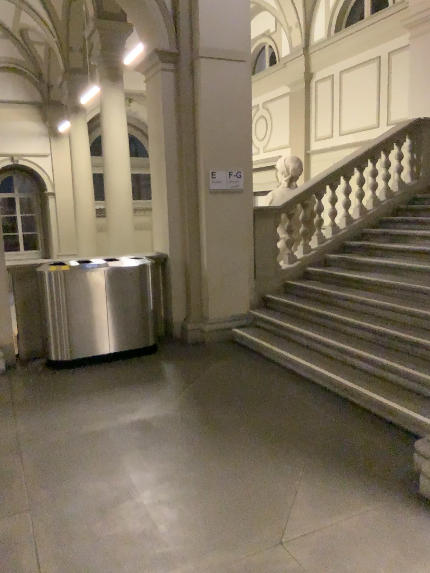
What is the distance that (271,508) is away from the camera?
243cm

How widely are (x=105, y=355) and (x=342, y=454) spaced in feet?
9.05

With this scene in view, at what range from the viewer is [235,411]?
3.59m

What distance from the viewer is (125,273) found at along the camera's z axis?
4.88 meters

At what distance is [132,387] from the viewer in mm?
4141

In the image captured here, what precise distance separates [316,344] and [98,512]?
275cm

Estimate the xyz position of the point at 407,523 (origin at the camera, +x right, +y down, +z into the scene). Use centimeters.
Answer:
(93, 117, 230)

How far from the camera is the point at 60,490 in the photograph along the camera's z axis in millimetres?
2645

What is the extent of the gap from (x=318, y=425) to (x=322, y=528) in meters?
1.08

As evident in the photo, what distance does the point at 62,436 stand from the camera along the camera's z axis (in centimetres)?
326

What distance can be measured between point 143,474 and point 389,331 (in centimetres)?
250

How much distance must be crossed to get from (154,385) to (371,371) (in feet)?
6.00

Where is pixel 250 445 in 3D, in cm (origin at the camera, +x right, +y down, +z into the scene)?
(24, 106, 308)

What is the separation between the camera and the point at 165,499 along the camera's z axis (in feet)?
8.31

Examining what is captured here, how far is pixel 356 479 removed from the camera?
2.67 meters

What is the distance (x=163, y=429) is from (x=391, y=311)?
2.48 meters

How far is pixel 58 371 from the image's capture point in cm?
459

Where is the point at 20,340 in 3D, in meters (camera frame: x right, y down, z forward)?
(-2.02, 0.63, 5.00)
